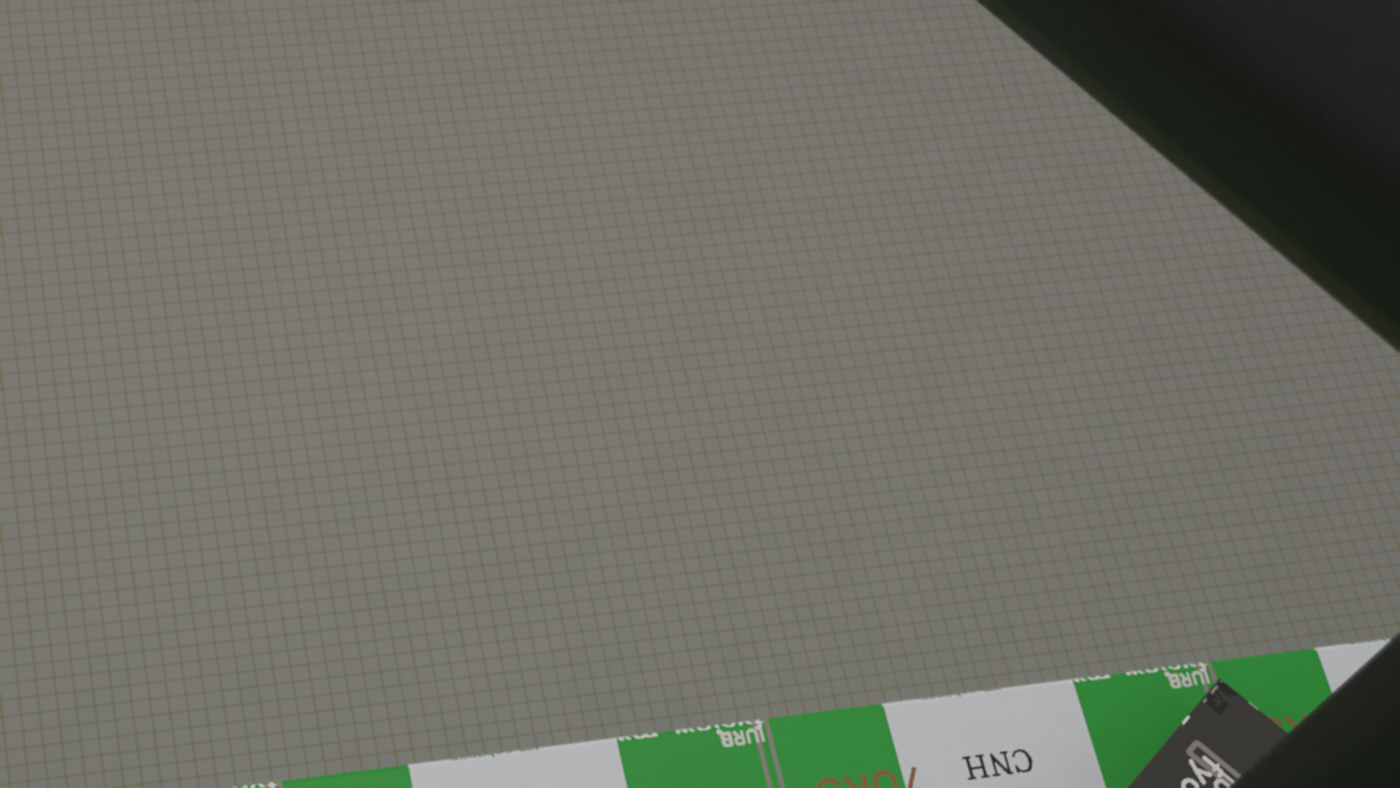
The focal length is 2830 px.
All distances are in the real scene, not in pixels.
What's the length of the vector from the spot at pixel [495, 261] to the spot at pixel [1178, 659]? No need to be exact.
0.6 m
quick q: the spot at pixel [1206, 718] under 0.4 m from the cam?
no
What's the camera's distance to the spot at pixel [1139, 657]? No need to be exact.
2.0 m
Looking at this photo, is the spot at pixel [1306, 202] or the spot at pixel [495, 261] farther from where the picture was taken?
the spot at pixel [495, 261]
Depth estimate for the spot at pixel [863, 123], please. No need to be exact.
2.2 m
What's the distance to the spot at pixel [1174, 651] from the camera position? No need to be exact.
2.0 m
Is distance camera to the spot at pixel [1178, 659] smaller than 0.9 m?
no
